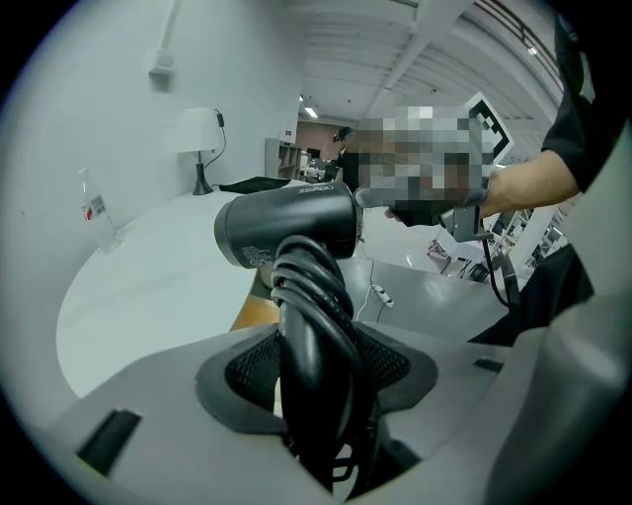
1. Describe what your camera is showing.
A black hair dryer with its cord wrapped around the handle is in front of a round white table with a lamp and a bottle, while a person's arm reaches in from the right.
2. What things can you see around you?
Hair dryer, table, lamp, plastic bottle, person's arm
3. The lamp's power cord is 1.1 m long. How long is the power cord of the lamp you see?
1.1 m
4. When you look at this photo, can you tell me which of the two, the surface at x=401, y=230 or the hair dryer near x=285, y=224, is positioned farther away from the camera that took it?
the surface at x=401, y=230
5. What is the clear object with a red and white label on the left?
It is a plastic bottle.
